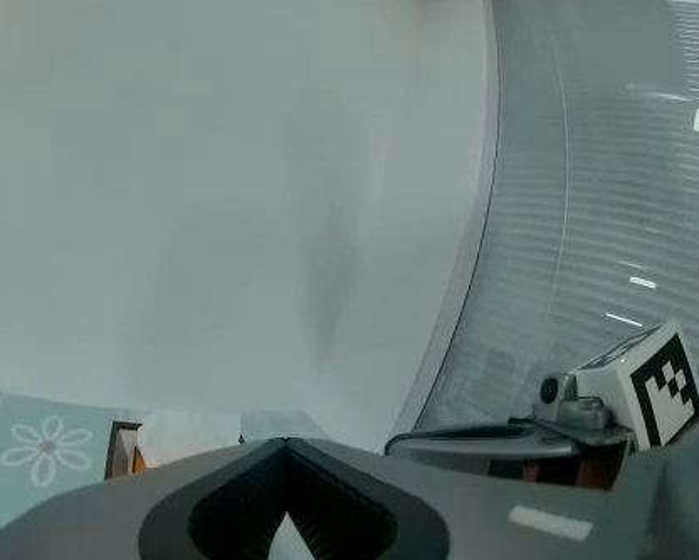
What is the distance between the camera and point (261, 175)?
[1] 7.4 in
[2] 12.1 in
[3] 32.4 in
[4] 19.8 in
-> 4
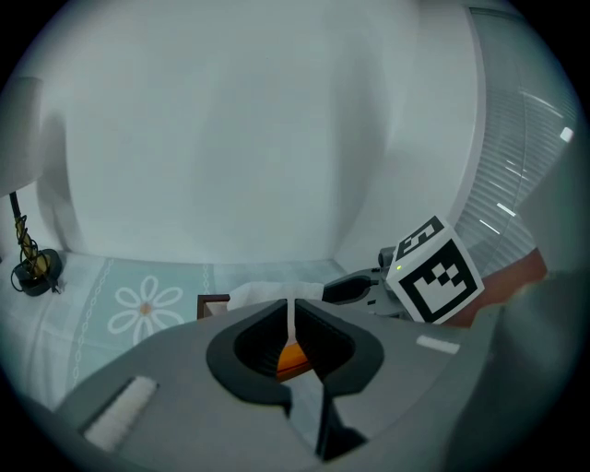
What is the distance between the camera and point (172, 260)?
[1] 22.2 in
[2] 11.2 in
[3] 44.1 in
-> 2
